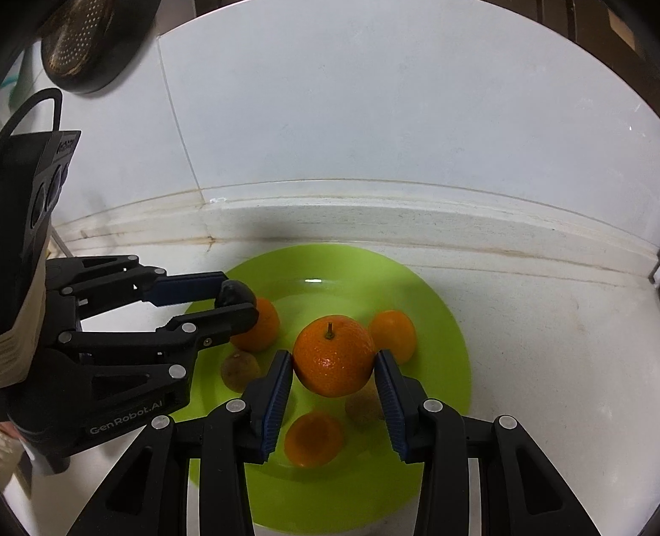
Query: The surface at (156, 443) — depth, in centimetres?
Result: Depth: 4.8 cm.
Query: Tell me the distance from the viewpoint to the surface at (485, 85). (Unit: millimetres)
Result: The camera is 138 mm from the surface at (485, 85).
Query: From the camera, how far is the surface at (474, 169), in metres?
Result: I'd say 0.194 m.
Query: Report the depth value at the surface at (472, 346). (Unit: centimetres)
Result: I'd say 16.9 cm.
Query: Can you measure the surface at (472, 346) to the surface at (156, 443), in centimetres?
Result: approx 19.7 cm
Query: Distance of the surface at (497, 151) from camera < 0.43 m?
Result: Yes.
